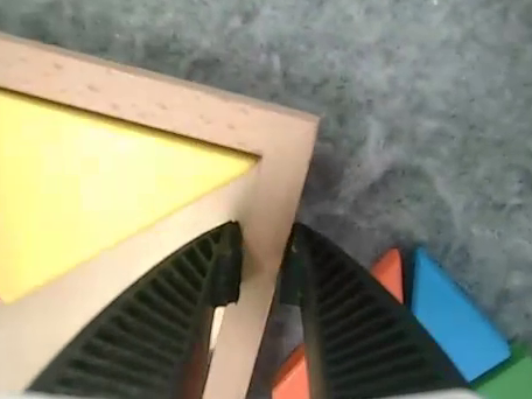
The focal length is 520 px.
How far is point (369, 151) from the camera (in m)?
0.127
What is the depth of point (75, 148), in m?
0.114
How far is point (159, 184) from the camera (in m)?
0.115
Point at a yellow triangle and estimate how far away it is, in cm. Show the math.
Position in the image: (65, 181)
Edge pixels: (37, 287), (85, 110)
Span in the image = sqrt((85 - 37)^2 + (287 - 110)^2) = 183 px
True span ≈ 4.3 cm
Depth = focal length * true span / span in the image = 520 * 4.3 / 183 = 12.2 cm
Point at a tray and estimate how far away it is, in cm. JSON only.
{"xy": [88, 82], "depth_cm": 11.1}
